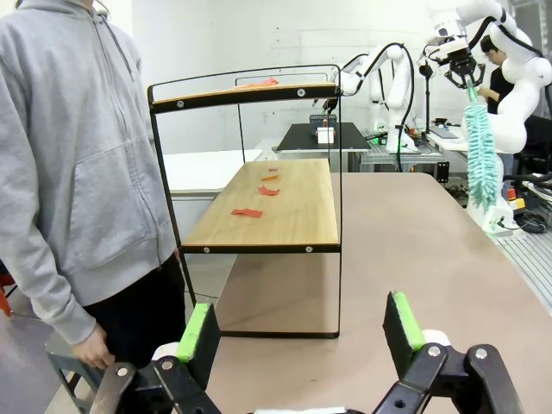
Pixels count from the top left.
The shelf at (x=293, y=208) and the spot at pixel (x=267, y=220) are 5.1 centimeters apart.
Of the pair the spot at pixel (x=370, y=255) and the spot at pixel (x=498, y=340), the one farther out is the spot at pixel (x=370, y=255).
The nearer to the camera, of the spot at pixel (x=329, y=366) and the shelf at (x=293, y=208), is the spot at pixel (x=329, y=366).
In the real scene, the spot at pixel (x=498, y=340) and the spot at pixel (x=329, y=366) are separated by 26.8 centimeters, point to point.
